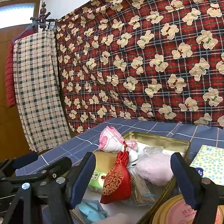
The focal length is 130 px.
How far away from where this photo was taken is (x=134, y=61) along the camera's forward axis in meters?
0.52

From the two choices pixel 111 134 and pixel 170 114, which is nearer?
pixel 111 134

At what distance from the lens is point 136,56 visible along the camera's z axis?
505mm

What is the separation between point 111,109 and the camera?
2.476ft

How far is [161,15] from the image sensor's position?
38.5 centimetres

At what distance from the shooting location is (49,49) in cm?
86.9

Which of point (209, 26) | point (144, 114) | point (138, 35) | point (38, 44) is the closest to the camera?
point (209, 26)

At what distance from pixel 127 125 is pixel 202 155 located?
402mm

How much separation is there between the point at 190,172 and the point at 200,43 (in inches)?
17.20

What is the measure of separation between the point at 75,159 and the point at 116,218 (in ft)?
0.91

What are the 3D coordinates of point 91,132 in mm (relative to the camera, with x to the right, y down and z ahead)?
(-94, 92, 586)

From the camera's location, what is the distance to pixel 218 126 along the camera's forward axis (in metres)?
0.38

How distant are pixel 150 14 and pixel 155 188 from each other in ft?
1.95

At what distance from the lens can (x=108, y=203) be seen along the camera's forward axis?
0.20 meters

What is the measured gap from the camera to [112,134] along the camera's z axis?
1.037 ft

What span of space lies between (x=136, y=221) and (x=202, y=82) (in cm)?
44.8

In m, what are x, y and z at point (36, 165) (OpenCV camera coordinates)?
(-0.270, 0.178, 0.374)

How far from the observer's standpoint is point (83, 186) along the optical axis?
0.264 feet

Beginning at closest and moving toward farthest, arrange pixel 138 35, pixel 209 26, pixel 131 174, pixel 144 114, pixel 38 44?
1. pixel 131 174
2. pixel 209 26
3. pixel 138 35
4. pixel 144 114
5. pixel 38 44

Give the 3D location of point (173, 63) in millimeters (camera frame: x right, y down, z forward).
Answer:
(212, -179, 406)

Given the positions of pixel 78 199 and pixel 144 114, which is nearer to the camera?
pixel 78 199

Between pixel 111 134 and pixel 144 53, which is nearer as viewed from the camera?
pixel 111 134

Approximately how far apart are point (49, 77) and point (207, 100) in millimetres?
1019
